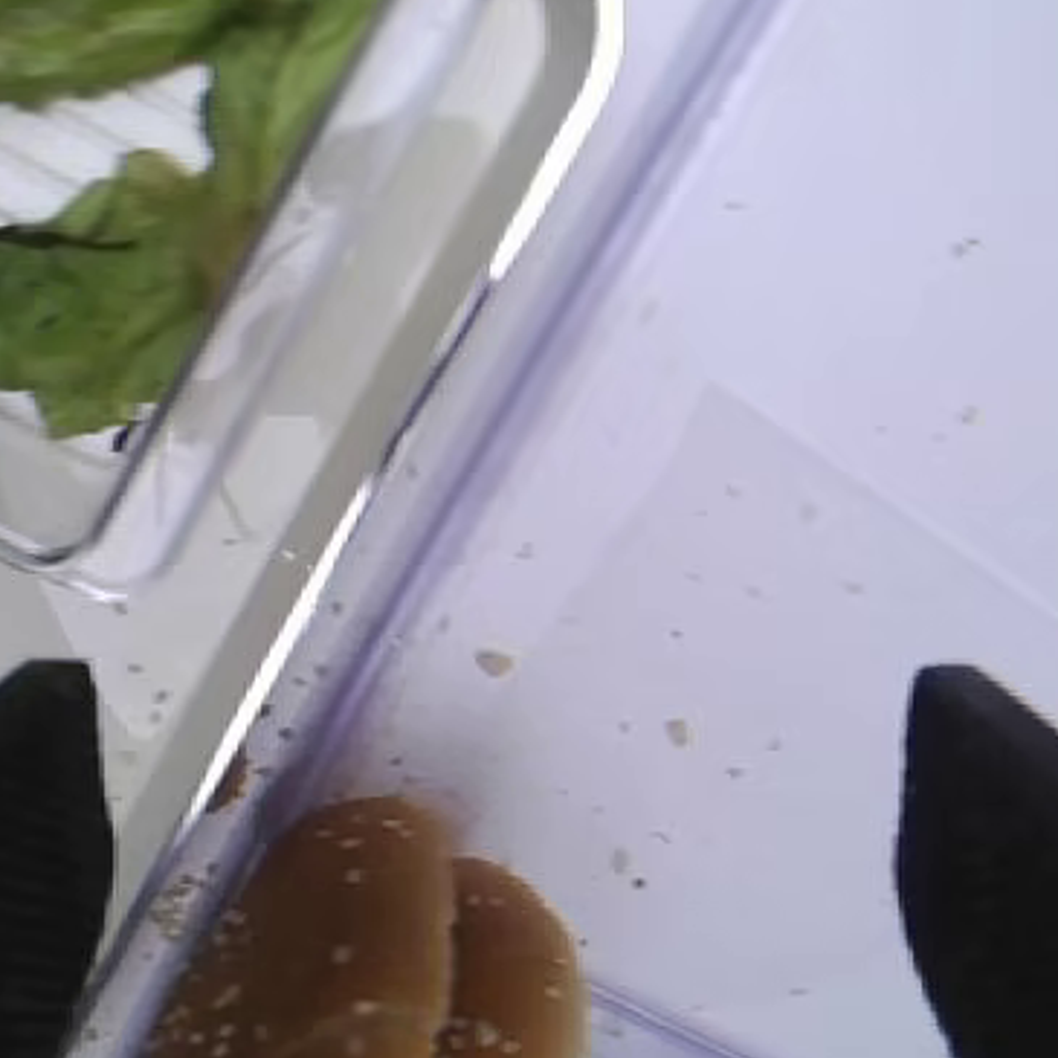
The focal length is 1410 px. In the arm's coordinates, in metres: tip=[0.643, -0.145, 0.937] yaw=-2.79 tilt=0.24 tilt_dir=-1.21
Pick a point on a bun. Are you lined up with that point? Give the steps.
Bun: at (308, 1013)
Where the gripper would land: (500, 435)
Gap right in the picture ~ -0.028 m
Gap up in the picture ~ -0.075 m
Picture right, in the arm's axes = (cos(yaw), sin(yaw)) = (cos(-2.79), sin(-2.79)) = (-0.939, -0.344)
Picture up, in the arm's axes = (-sin(yaw), cos(yaw)) = (0.344, -0.939)
Move = gap right * picture right + gap up * picture up = -0.028 * (-0.939, -0.344) + (-0.075) * (0.344, -0.939) = (0.000, 0.080) m
Target = tip + move = (0.643, -0.145) + (0.000, 0.080) = (0.643, -0.065) m
Distance to move = sqrt(0.000**2 + 0.080**2) = 0.080 m
Lined up (within 0.02 m)? 0.080 >= 0.02, so no
